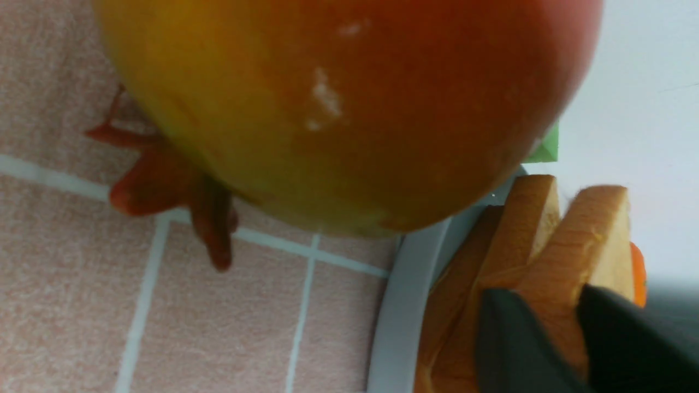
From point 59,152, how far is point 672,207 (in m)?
0.431

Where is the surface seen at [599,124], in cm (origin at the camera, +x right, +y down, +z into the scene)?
(13.3, -4.3, 26.8)

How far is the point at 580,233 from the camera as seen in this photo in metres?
0.148

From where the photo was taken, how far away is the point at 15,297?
0.245ft

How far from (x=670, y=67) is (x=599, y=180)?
16.0cm

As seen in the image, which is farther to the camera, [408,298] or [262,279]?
[408,298]

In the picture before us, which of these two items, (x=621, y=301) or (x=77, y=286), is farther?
(x=621, y=301)

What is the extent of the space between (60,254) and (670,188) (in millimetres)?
381

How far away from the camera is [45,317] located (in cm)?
7.8

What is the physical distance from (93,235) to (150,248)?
0.038 ft

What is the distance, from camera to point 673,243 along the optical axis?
49.6 centimetres

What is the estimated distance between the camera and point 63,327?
0.081 meters

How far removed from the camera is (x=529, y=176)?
0.756ft

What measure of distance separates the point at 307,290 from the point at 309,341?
0.014 meters

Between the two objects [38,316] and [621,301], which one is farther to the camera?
[621,301]

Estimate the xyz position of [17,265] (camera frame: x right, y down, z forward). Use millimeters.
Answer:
(-51, 9, 75)

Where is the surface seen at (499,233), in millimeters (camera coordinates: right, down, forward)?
(59, 13, 200)

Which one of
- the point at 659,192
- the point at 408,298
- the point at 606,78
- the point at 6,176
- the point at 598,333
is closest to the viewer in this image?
the point at 6,176

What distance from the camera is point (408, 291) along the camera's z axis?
0.162 meters

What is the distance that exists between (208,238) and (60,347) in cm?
3.3

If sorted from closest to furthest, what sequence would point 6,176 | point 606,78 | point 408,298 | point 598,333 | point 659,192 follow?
point 6,176
point 598,333
point 408,298
point 606,78
point 659,192

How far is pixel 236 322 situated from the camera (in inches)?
4.46

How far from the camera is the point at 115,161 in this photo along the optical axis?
8.8cm
